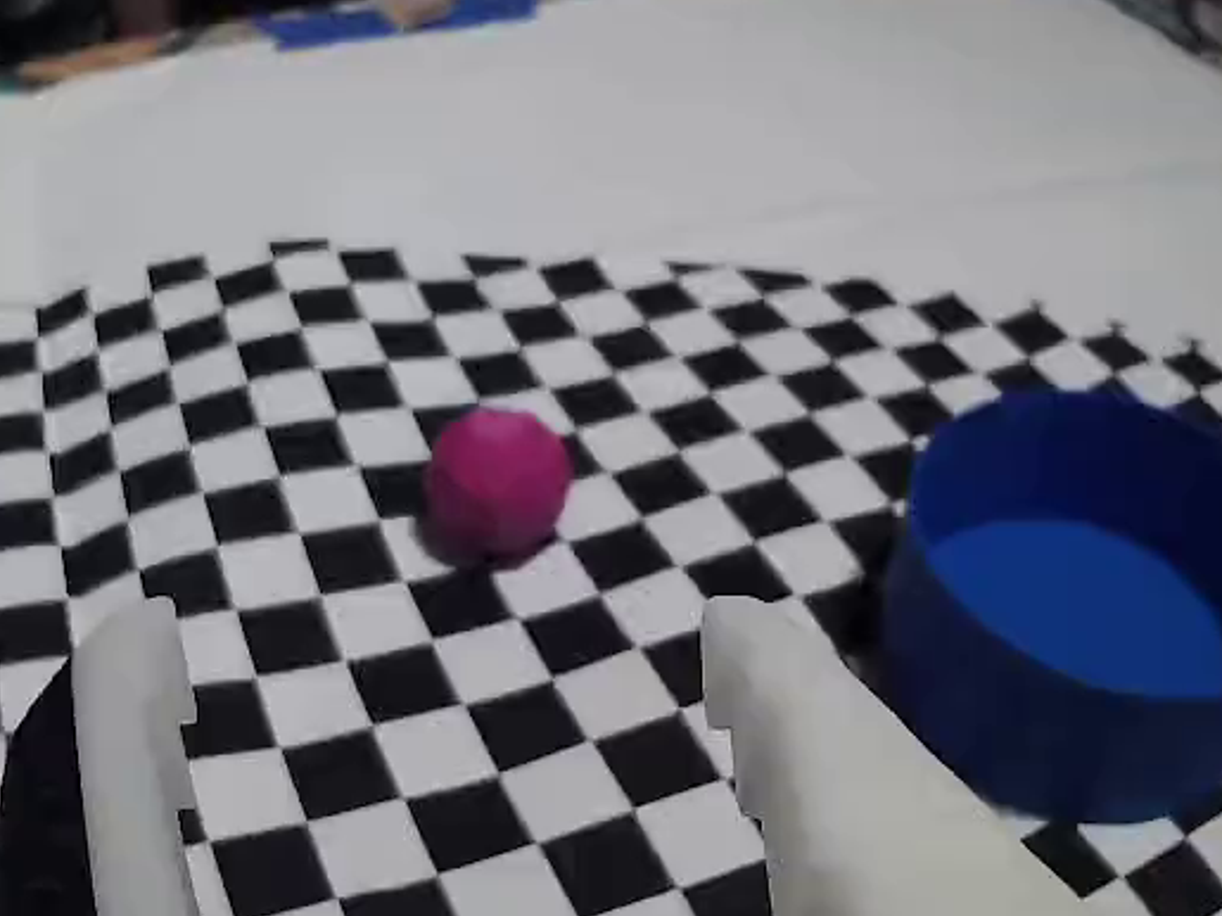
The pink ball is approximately 3 cm in width.
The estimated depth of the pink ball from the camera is 29 cm.
